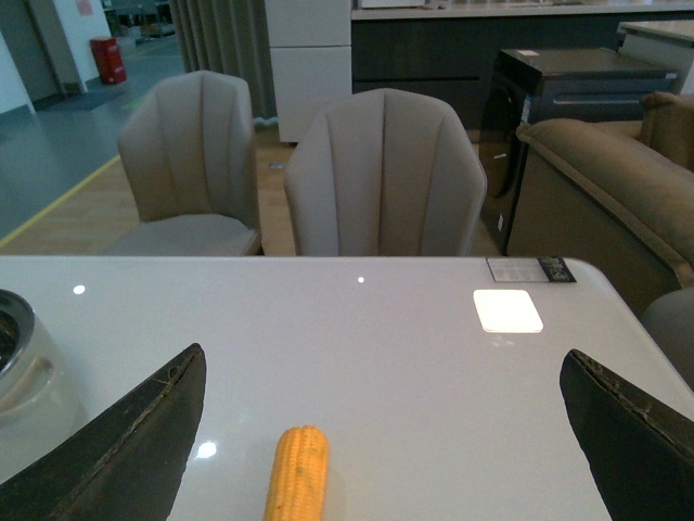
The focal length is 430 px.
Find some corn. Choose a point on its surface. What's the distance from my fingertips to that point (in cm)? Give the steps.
Where the fingertips would meet: pixel (381, 362), depth ≈ 10.0 cm
Corn: pixel (297, 474), depth ≈ 37.1 cm
Ahead = object depth − fingertip depth = 37.1 − 10.0 = 27.1 cm
Right of the fingertips ≈ -5.1 cm
Down from the fingertips ≈ 15.8 cm
Total distance = √(ahead² + right² + down²) = √(27.1² + (-5.1)² + 15.8²) = 31.8 cm
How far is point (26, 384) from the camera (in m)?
0.390
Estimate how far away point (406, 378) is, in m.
0.551
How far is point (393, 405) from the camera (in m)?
0.510
